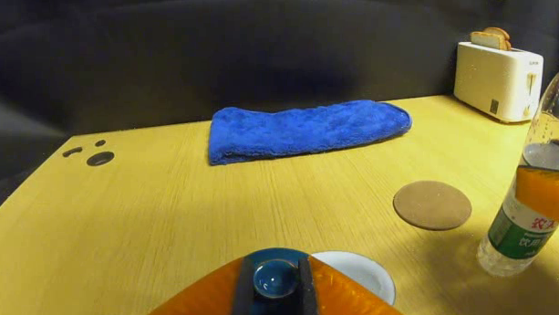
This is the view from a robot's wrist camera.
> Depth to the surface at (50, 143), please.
Somewhere near 0.503 m.
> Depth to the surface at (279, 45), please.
Somewhere near 0.478 m.
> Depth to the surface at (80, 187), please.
Somewhere near 0.365 m.
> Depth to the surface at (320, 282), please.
Somewhere near 0.118 m.
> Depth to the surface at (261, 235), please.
Somewhere near 0.287 m.
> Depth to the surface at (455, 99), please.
Somewhere near 0.607 m.
